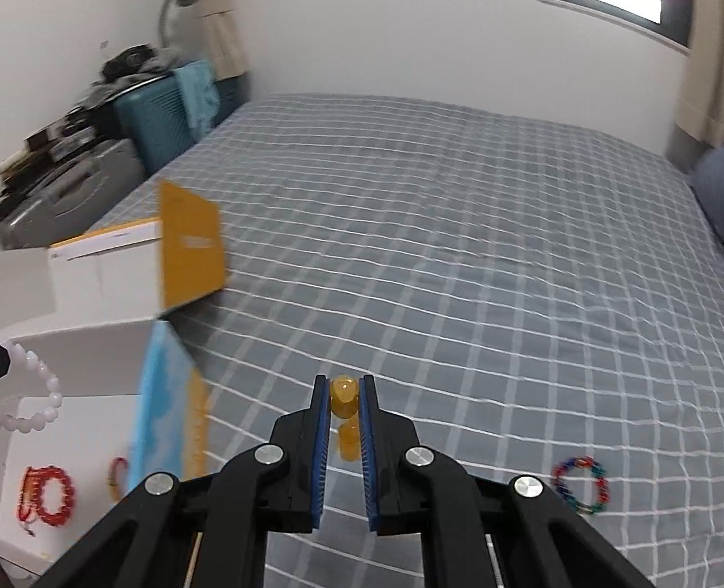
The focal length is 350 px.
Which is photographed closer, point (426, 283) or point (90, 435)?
point (90, 435)

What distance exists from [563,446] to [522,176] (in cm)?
60.3

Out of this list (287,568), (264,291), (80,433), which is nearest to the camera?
(287,568)

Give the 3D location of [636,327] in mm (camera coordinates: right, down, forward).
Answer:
(401, 45, 397)

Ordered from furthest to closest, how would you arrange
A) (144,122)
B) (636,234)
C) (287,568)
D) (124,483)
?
(144,122) → (636,234) → (124,483) → (287,568)

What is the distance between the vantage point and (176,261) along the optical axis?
29.8 centimetres

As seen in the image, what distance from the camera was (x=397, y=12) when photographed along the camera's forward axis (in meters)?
0.784

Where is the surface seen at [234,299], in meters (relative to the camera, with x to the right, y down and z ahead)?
(-0.176, 0.007, 0.463)

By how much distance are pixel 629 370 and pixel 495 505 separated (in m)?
0.427

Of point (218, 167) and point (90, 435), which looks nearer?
point (90, 435)

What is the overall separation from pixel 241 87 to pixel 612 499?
1.475 metres

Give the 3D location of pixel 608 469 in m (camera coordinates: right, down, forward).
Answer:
(0.252, 0.174, 0.257)

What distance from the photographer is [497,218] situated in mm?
591

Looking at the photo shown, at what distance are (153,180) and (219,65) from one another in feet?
1.543

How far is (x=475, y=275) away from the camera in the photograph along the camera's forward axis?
48.7 cm

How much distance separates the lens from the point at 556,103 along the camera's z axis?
806 millimetres

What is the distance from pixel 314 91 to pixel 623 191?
987mm

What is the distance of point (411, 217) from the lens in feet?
1.963

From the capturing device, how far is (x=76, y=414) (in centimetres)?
30.7

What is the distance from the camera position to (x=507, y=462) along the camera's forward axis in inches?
11.14

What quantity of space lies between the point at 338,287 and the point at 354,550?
0.323m

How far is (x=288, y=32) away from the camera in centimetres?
91.1

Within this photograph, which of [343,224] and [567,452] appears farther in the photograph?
[343,224]
